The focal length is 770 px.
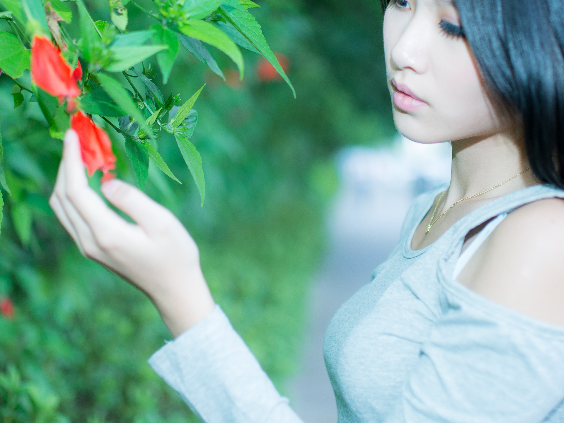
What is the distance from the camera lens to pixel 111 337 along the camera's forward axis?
132 inches

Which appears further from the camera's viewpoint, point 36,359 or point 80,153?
point 36,359

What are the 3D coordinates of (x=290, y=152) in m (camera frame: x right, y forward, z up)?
(0.12, 11.40, 0.89)

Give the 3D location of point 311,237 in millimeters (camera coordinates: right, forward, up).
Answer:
(437, 11643, -388)

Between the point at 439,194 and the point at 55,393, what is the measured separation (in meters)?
1.76

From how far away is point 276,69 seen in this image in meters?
0.81

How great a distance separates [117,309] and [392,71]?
336 centimetres

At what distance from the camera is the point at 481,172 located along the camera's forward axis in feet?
3.83

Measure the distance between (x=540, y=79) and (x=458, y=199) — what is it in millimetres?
347

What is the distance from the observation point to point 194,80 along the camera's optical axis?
12.0ft

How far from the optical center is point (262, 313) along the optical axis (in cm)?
510

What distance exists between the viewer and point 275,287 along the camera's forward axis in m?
5.91

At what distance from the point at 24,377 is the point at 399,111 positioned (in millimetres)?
2078

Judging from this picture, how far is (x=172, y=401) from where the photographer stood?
338 cm

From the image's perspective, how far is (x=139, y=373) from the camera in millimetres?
3090

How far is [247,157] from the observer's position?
196 inches

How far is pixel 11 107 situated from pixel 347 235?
59.0ft

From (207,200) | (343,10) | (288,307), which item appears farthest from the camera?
(343,10)

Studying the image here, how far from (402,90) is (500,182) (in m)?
0.24

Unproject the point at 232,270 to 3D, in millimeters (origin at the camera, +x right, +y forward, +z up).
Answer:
(-356, 5529, -416)

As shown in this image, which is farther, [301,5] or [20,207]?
[301,5]

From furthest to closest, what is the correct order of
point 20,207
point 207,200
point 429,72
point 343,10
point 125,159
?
point 343,10 > point 207,200 > point 125,159 > point 20,207 > point 429,72

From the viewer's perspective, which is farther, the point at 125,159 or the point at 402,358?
the point at 125,159
